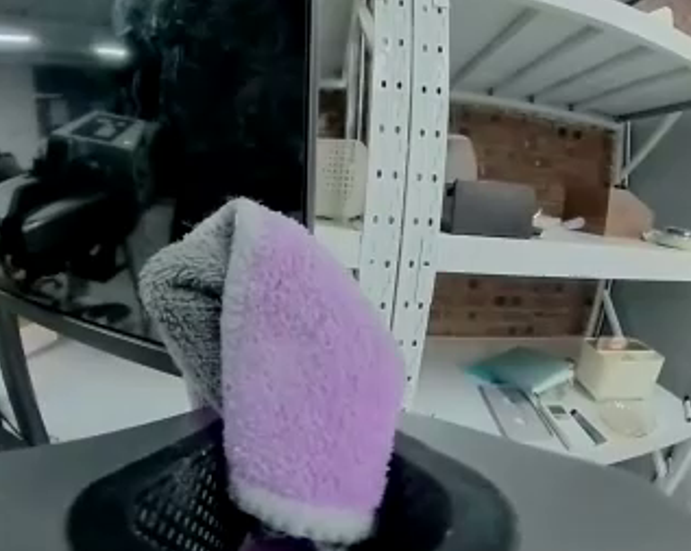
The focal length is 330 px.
Depth of the spot at pixel (147, 83) from the viewer?
a) 9.6 cm
b) 4.8 cm
c) 19.2 cm
a
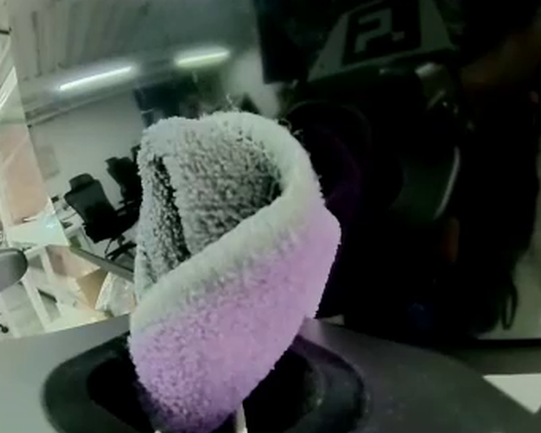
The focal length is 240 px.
Depth of the spot at pixel (42, 311) from the viewer?
a) 67.8 cm
b) 103.3 cm
a
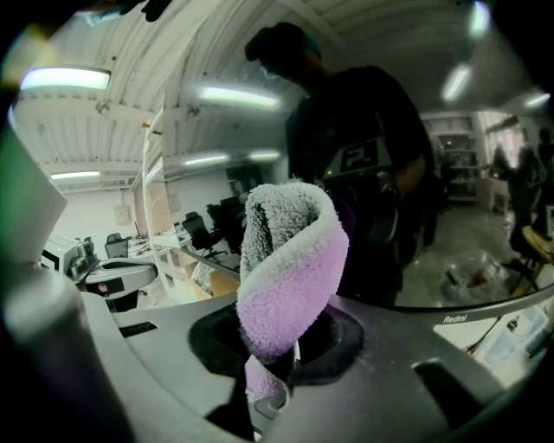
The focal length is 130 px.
Depth of the spot at pixel (206, 269) from the viewer?
a) 51.6 cm
b) 22.1 cm
c) 14.5 cm
d) 33.8 cm
a
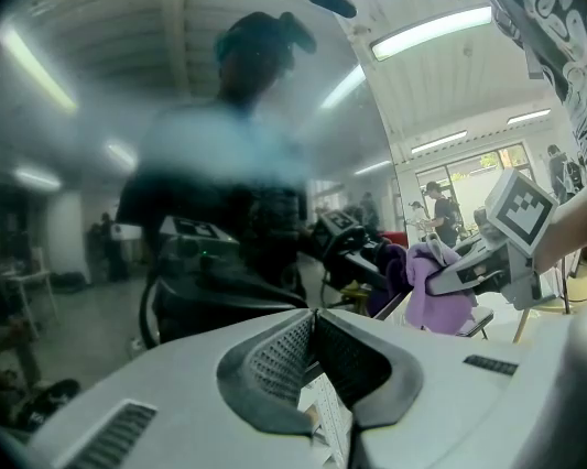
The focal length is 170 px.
Depth of the spot at pixel (446, 275) from the viewer?
a) 15.2 cm
b) 26.1 cm
a
